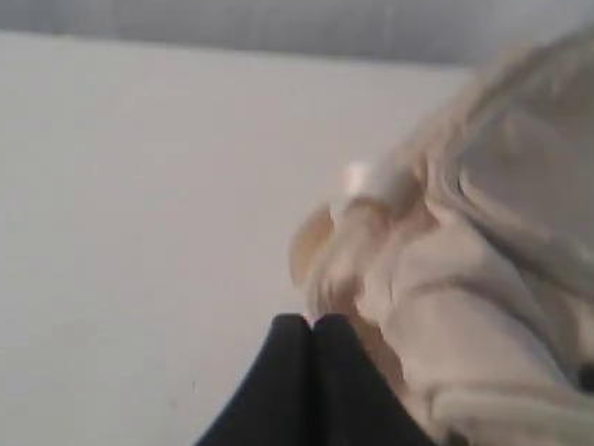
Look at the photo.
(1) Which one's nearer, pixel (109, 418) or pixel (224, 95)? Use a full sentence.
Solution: Between pixel (109, 418) and pixel (224, 95), the one closer to the camera is pixel (109, 418).
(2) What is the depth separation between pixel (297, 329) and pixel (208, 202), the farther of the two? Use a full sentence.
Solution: Seen from the camera, pixel (208, 202) lies further off than pixel (297, 329) by about 428mm.
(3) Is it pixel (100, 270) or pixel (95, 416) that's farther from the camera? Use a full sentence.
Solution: Of pixel (100, 270) and pixel (95, 416), the one sitting further away is pixel (100, 270).
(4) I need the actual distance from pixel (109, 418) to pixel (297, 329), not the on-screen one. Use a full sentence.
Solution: Taking depth into account, pixel (109, 418) and pixel (297, 329) are 310mm apart.
